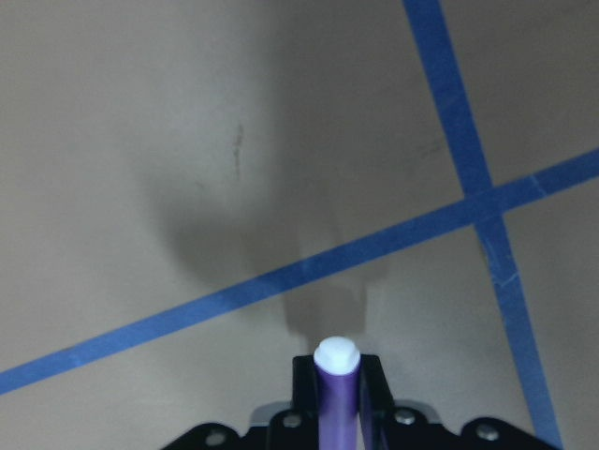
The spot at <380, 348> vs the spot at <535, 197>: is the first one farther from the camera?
Yes.
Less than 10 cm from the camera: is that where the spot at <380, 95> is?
No.
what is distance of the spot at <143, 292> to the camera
Around 16.7 cm.
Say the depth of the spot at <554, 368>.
Around 17.7 cm.
